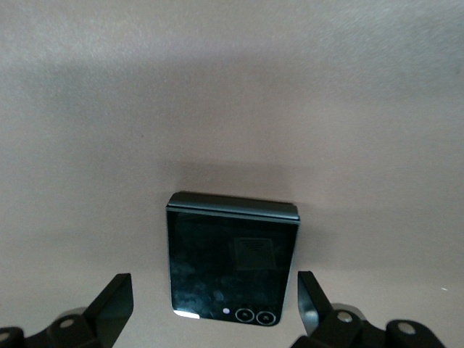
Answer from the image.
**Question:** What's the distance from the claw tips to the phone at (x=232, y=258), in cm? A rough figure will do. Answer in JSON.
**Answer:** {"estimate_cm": 2}

